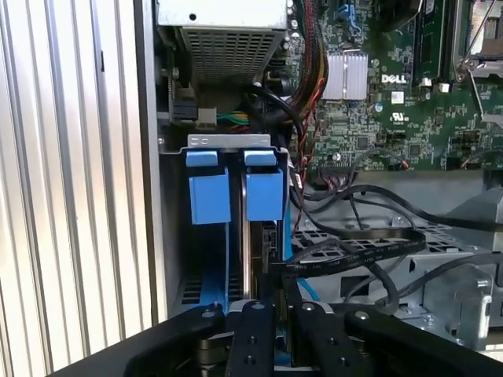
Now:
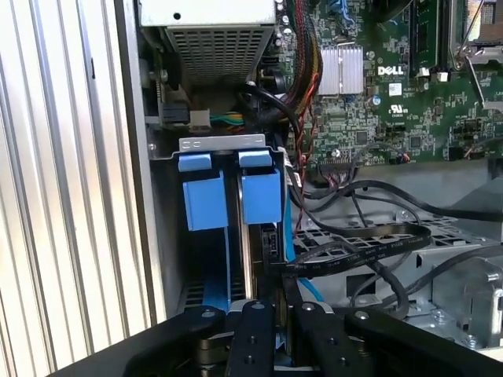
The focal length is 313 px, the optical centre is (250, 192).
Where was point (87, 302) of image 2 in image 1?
[85, 291]
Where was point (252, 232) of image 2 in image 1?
[253, 228]
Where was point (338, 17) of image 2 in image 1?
[345, 24]
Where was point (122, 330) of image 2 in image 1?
[117, 320]
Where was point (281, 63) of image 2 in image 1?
[288, 66]
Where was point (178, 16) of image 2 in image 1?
[193, 17]
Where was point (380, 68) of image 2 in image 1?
[383, 76]
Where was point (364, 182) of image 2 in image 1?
[362, 187]
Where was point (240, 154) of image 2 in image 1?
[246, 152]
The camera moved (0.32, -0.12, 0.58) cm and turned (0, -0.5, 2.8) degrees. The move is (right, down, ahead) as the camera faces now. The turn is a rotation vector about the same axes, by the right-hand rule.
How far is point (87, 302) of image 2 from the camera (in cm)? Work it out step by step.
In image 1: (85, 291)
Lens distortion: small
Corrected for the turn = (85, 291) rotated by (0, 0.5, -2.8) degrees = (93, 298)
Parallax in x = 93 - 87 = 6 px, too small to triangulate
Depth by eye ≈ 31.2 cm
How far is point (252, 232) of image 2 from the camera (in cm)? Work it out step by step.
In image 1: (253, 228)
Lens distortion: small
Corrected for the turn = (253, 228) rotated by (0, 0.5, -2.8) degrees = (257, 228)
Parallax in x = 257 - 252 = 5 px, too small to triangulate
Depth by eye ≈ 17.3 cm
